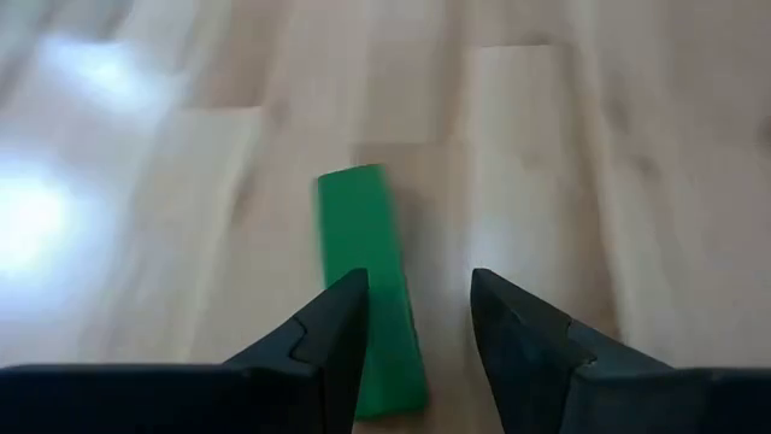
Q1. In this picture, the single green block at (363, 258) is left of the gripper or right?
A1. left

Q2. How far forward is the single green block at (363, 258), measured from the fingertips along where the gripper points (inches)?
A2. 0.4 in

